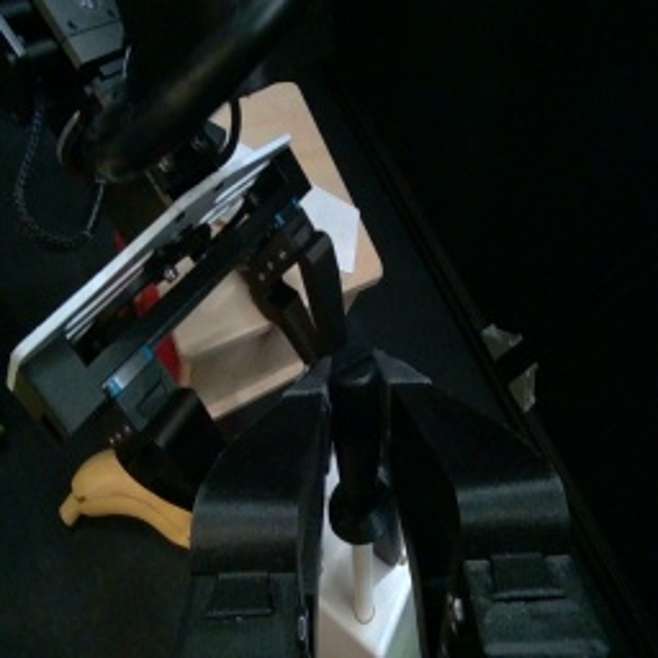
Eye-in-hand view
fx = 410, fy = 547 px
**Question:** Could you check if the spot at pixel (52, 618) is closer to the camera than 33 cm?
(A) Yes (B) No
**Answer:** (A) Yes

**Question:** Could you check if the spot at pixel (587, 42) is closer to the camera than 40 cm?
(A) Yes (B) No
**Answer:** (A) Yes

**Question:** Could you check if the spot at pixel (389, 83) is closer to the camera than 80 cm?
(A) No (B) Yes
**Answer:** (B) Yes

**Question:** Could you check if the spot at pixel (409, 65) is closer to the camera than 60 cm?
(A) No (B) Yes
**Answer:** (B) Yes

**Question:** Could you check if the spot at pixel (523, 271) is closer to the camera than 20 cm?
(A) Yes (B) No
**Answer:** (B) No

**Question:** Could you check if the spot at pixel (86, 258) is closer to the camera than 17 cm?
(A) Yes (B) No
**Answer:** (B) No

